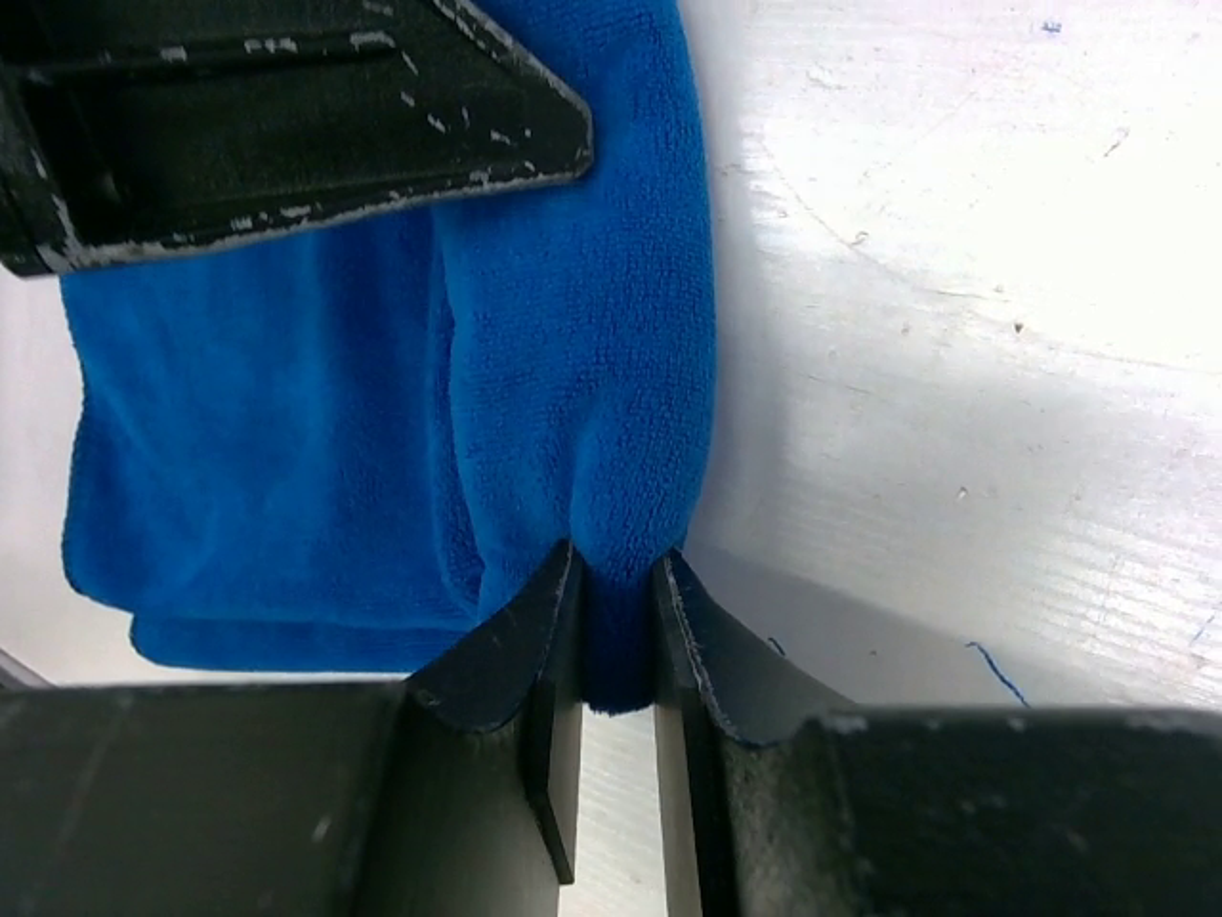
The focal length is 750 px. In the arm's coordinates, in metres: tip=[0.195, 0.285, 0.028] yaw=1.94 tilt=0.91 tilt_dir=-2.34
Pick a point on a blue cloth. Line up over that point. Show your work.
Blue cloth: at (346, 430)
Where the gripper would land: (619, 560)
Gap right in the image ≈ -0.081 m
Gap up in the image ≈ 0.025 m
Image right, in the arm's axes = (cos(yaw), sin(yaw)) = (cos(1.94), sin(1.94)) = (-0.361, 0.933)
Image up, in the arm's axes = (-sin(yaw), cos(yaw)) = (-0.933, -0.361)
Move = gap right · image right + gap up · image up = -0.081 · (-0.361, 0.933) + 0.025 · (-0.933, -0.361) = (0.006, -0.085) m
New position = tip + move = (0.195, 0.285) + (0.006, -0.085) = (0.201, 0.200) m
Distance to move = √(0.006² + (-0.085)²) = 0.085 m
Lined up before the move (within 0.02 m)? 0.085 ≥ 0.02, so no
